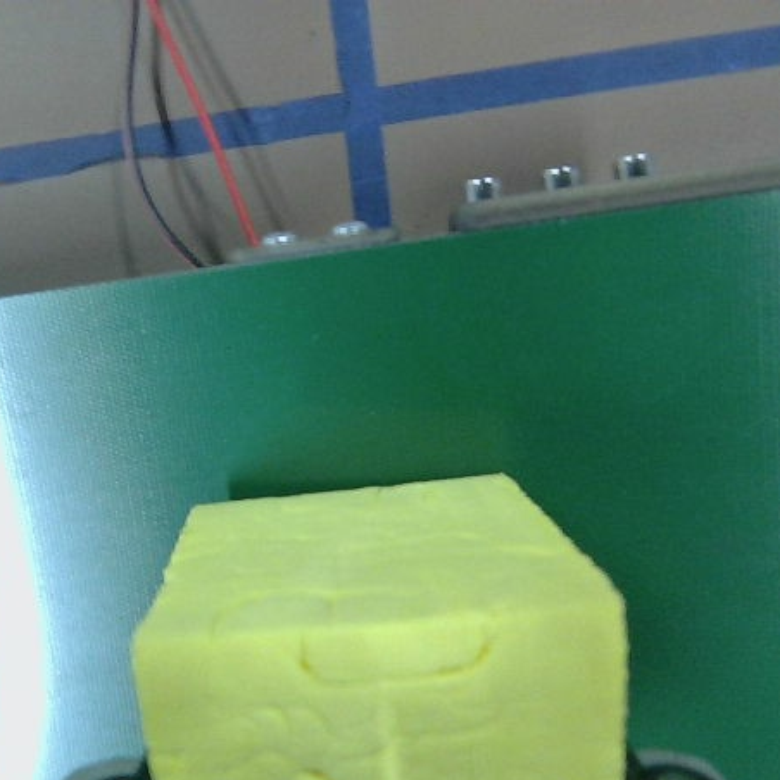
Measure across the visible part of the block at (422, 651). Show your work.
Actual size ≈ 6.6 cm
Edge pixels: (132, 651), (627, 651)
Size in pixels = 627 - 132 = 495 px
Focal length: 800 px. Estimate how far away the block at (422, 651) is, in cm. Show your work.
Distance from the camera = focal length * actual size / size in pixels = 800 * 6.6 / 495 = 10.7 cm
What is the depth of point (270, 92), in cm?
21.6
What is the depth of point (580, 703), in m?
0.11
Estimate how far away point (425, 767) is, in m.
0.11
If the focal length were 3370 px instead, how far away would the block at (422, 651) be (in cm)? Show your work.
Distance from the camera = focal length * actual size / size in pixels = 3370 * 6.6 / 495 = 44.9 cm
